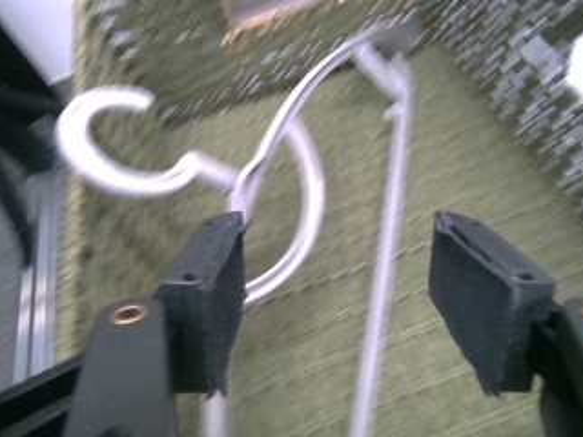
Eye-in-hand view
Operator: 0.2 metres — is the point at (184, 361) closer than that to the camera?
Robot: Yes.
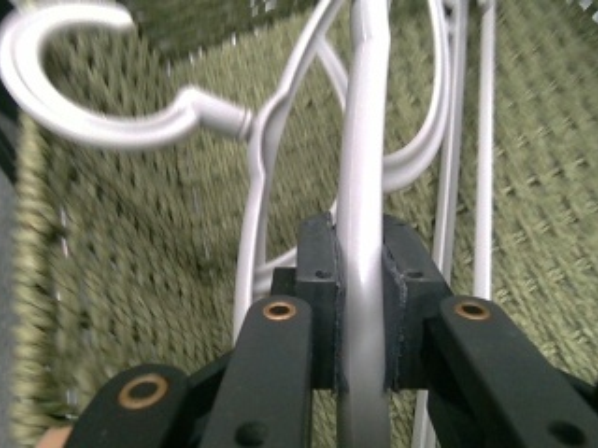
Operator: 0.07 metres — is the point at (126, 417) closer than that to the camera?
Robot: Yes.
